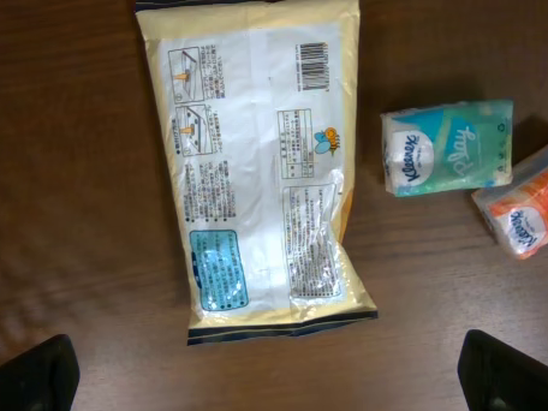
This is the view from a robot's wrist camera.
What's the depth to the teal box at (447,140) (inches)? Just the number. 9.3
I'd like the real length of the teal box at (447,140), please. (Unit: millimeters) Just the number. 77
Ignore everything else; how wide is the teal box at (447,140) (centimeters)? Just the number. 5.1
